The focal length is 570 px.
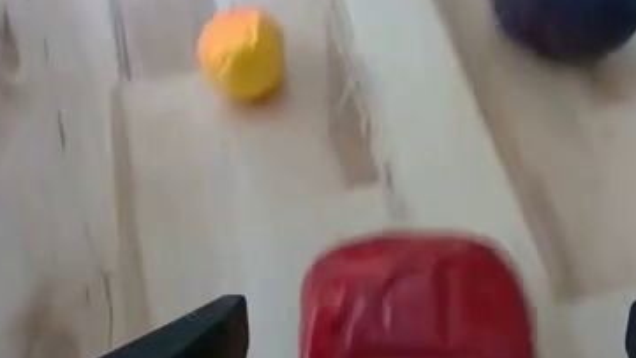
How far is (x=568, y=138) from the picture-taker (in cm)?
20.6

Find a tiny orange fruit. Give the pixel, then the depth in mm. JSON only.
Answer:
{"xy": [245, 55], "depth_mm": 202}

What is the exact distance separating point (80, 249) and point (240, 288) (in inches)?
2.12

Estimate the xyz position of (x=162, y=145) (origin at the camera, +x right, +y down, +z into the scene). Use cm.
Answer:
(-5.4, -1.1, 21.2)

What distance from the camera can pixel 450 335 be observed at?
0.385ft

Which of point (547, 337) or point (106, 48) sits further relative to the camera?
point (106, 48)

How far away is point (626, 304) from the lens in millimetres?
171

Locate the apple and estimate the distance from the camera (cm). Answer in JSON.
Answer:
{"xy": [418, 350], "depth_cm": 11.7}

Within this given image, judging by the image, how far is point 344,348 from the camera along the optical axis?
12.1cm

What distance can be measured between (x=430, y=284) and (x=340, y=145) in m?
0.094

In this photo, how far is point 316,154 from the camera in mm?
207

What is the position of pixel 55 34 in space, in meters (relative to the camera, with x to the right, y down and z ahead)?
(-0.102, -0.056, 0.243)

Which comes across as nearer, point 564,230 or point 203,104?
point 564,230

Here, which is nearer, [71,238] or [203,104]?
[71,238]

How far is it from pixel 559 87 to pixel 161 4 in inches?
6.48

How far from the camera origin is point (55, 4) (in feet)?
0.826

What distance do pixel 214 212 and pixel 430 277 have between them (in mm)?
94

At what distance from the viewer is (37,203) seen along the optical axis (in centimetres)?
20.1

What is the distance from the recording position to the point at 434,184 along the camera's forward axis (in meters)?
0.198
